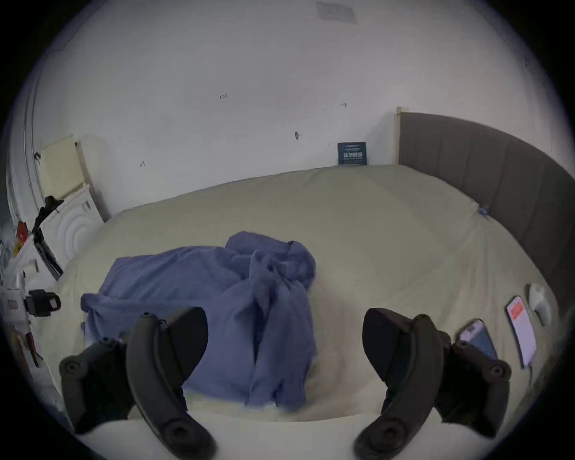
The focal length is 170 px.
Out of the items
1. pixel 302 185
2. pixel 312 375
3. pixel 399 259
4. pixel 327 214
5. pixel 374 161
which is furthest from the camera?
pixel 374 161

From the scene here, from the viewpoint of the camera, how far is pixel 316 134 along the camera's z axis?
31.81 inches

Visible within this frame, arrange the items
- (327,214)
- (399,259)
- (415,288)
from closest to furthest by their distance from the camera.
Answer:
(415,288) < (399,259) < (327,214)

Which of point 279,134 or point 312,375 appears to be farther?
point 279,134

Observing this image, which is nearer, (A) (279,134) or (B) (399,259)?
(B) (399,259)

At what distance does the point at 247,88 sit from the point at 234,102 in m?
0.097

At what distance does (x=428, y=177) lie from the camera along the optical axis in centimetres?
54.0

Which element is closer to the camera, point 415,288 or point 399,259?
point 415,288

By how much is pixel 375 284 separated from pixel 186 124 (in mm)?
1059

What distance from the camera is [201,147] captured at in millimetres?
788

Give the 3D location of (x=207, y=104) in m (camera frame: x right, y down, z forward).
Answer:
(-0.413, -0.652, 0.658)

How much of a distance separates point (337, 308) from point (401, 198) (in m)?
0.426

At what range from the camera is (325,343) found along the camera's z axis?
0.188 metres

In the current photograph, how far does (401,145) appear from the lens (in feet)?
2.399

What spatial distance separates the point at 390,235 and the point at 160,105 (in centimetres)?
120.4

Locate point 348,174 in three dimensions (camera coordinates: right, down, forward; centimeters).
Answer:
(26.4, -24.2, 68.7)

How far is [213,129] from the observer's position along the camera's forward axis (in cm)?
74.1

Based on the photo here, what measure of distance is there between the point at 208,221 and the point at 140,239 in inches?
11.91

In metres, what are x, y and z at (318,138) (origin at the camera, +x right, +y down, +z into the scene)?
(0.166, -0.494, 0.818)

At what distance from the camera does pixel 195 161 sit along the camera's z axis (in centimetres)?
82.6

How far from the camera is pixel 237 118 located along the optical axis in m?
0.728

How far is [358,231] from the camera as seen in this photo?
36.4cm

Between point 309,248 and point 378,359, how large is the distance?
0.284 m
